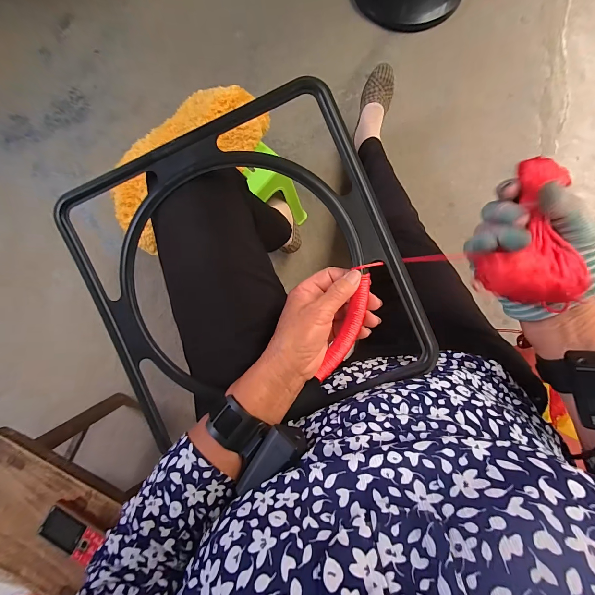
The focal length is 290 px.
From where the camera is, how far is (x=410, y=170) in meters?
0.86

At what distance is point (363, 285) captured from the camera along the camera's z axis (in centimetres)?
30.4

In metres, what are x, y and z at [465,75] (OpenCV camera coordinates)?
(0.556, -0.734, 0.960)

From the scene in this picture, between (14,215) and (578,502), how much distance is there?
167.1 cm

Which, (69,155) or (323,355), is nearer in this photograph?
(323,355)

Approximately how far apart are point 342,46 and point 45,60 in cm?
112.5

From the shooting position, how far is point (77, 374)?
1.25 metres

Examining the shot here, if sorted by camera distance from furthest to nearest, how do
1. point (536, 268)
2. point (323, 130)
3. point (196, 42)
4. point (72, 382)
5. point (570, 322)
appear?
point (72, 382) > point (196, 42) > point (323, 130) > point (570, 322) > point (536, 268)

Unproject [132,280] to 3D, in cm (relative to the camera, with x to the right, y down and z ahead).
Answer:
(-19.3, -2.0, 33.9)

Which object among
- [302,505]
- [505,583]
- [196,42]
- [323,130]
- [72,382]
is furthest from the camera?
[72,382]

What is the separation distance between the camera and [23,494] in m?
0.55

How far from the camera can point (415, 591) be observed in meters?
0.14

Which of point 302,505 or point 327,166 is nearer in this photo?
point 302,505

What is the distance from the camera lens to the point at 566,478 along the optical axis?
0.17m

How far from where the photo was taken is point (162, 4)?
1074mm

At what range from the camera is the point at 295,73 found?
1.00 meters

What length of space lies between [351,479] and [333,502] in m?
0.02

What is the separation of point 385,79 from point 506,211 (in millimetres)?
717

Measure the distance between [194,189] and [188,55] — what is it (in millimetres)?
1046

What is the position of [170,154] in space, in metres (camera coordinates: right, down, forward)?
(-0.136, -0.153, 0.312)

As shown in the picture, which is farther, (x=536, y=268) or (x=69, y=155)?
(x=69, y=155)

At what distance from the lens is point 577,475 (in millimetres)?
176

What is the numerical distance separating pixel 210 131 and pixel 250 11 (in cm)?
112.5
